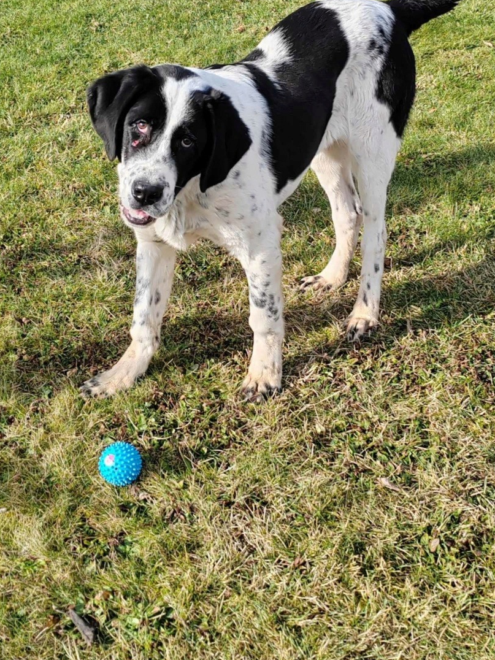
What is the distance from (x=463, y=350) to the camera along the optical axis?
3.54m

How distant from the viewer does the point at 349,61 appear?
3251 mm

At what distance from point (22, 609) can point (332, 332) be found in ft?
6.36

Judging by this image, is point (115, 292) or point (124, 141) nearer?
point (124, 141)

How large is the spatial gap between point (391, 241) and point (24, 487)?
2528mm

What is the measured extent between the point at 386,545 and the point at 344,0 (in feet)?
8.31

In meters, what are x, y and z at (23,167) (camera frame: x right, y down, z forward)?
(-1.55, -1.13, 4.92)

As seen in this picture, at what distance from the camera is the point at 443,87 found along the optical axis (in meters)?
5.76

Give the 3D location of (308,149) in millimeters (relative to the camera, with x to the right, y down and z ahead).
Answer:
(276, -817, 3174)

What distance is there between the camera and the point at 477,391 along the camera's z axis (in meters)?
3.32

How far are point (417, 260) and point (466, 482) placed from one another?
5.30 ft

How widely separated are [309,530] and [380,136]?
73.9 inches

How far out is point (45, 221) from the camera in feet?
14.6

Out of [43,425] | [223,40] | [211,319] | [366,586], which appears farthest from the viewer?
[223,40]

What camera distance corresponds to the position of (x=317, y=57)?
3.19 metres

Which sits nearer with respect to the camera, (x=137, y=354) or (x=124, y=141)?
(x=124, y=141)

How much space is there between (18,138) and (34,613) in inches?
145

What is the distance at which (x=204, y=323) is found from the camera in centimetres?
376

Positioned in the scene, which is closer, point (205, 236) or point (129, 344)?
point (205, 236)

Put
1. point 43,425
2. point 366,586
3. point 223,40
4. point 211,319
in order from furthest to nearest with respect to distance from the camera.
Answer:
point 223,40, point 211,319, point 43,425, point 366,586

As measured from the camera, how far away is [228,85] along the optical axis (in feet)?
9.37

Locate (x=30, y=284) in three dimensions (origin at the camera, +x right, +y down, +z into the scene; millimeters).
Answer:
(-1216, -255, 4015)

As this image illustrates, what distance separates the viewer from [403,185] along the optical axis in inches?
185
